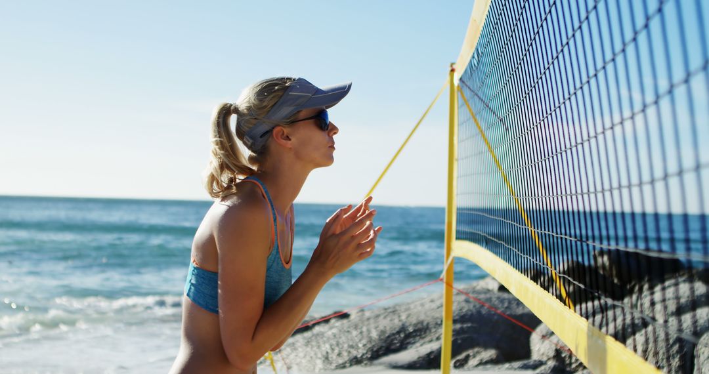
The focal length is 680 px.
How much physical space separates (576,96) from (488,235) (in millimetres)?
1775

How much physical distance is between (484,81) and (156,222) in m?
41.4

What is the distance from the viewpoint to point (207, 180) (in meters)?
2.09

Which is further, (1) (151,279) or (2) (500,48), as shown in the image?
(1) (151,279)

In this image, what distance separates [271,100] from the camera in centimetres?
204

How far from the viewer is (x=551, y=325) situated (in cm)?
238

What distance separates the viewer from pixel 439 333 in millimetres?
6496

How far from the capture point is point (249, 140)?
209 cm

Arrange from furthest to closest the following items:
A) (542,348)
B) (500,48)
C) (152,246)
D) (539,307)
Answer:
(152,246) → (542,348) → (500,48) → (539,307)

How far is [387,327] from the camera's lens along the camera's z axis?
6723mm

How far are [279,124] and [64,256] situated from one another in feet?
68.8

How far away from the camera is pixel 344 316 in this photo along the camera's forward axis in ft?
27.1

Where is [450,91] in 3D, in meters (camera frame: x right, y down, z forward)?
(0.63, -0.63, 4.45)

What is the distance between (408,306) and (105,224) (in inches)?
1368

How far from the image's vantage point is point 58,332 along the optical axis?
8.91 metres

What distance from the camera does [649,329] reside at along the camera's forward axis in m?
4.72

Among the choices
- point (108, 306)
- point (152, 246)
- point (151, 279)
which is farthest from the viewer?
point (152, 246)

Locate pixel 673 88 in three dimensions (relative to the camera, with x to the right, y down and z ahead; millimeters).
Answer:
(676, -209, 1431)

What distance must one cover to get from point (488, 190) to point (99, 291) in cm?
1149

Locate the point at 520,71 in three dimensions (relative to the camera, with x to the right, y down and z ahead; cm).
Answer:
(73, -51, 299)

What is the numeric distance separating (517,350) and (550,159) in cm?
387

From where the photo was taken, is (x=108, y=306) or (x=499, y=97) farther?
(x=108, y=306)

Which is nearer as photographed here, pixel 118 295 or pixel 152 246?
pixel 118 295
